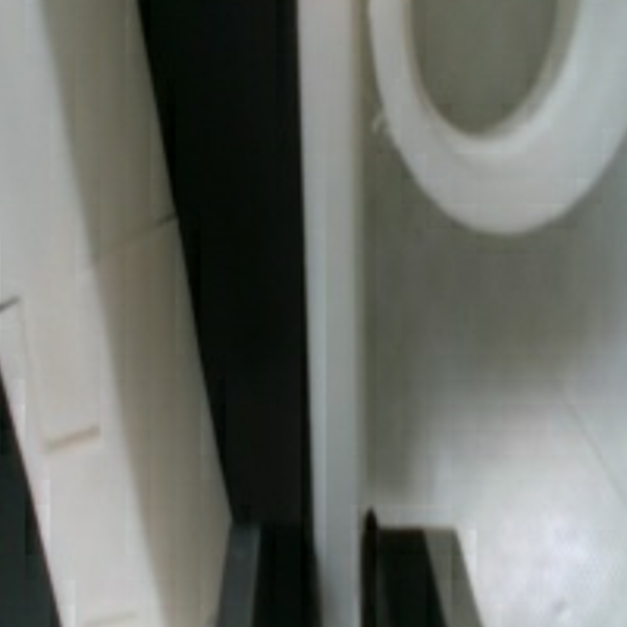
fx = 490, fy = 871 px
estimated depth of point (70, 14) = 8.4 cm.
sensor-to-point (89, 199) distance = 8.3 cm.
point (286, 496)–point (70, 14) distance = 7.1 cm.
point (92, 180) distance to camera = 8.4 cm.
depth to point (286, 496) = 11.5 cm.
